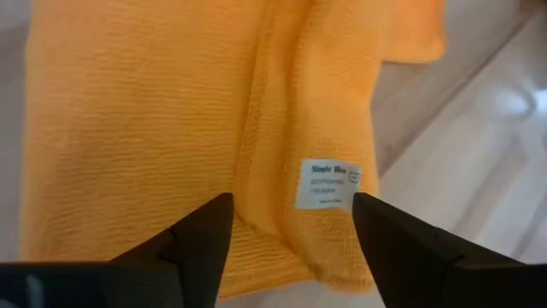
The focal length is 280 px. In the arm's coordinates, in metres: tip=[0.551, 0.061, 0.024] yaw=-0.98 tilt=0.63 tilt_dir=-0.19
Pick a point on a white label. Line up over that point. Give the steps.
White label: at (329, 185)
Where the gripper would land: (291, 202)
Gap right in the picture: about 0.017 m
Gap up in the picture: about 0.007 m
Picture right, in the arm's axes = (cos(yaw), sin(yaw)) = (cos(-0.98), sin(-0.98)) = (0.557, -0.830)
Picture up, in the arm's axes = (-sin(yaw), cos(yaw)) = (0.830, 0.557)
Move = gap right * picture right + gap up * picture up = 0.017 * (0.557, -0.830) + 0.007 * (0.830, 0.557) = (0.015, -0.010) m
Goal = tip + move = (0.551, 0.061) + (0.015, -0.010) = (0.566, 0.051) m
Length of the move = sqrt(0.015^2 + (-0.010)^2) = 0.018 m
Lined up before the move (within 0.02 m)? 0.018 < 0.02, so yes
